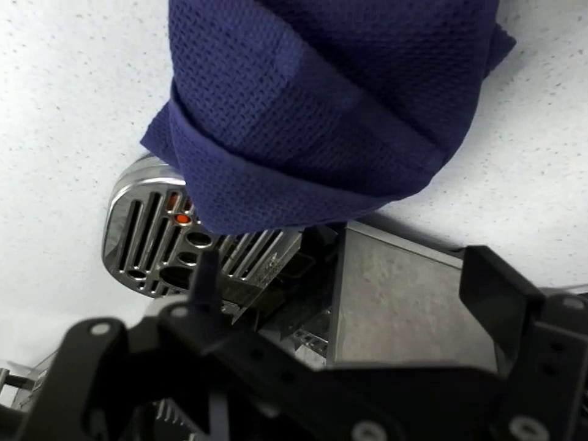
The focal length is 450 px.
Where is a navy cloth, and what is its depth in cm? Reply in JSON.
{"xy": [312, 123], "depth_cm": 22.0}
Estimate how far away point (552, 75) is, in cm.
24.7
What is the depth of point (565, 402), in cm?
7.4
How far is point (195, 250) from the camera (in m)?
0.351
